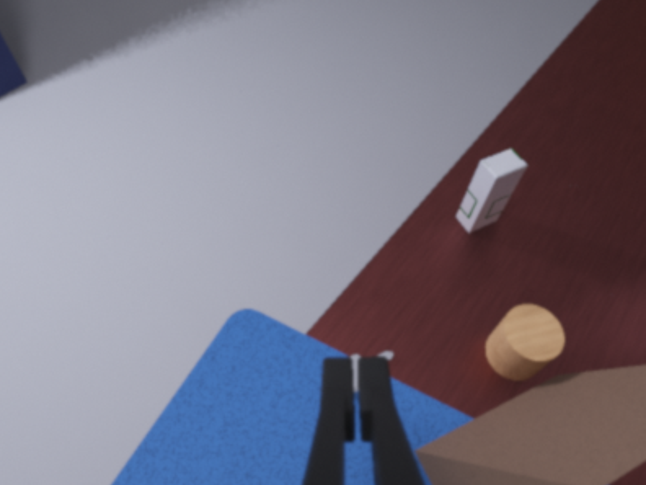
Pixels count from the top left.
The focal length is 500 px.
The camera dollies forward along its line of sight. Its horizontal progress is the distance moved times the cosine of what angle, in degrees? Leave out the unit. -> 56
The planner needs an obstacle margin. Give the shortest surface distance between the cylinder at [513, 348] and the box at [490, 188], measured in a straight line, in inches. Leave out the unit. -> 3.0
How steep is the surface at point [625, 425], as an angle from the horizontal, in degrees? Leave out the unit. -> 74
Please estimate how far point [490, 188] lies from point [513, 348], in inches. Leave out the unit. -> 4.2
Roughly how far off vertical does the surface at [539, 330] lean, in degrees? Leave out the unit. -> 90
